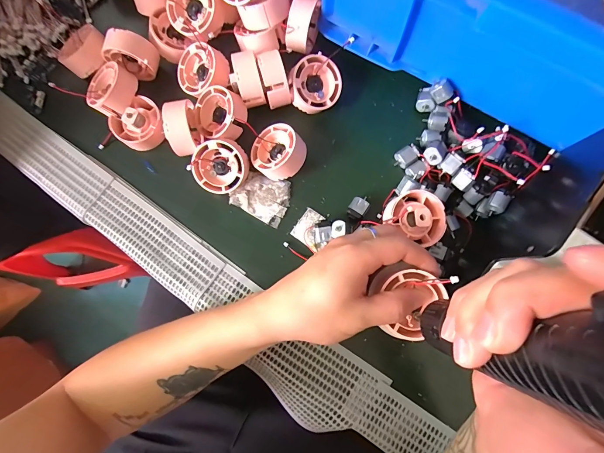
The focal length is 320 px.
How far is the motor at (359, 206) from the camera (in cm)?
34.6
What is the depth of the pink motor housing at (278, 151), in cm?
34.2
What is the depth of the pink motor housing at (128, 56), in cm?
35.0
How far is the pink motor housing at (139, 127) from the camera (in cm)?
35.3
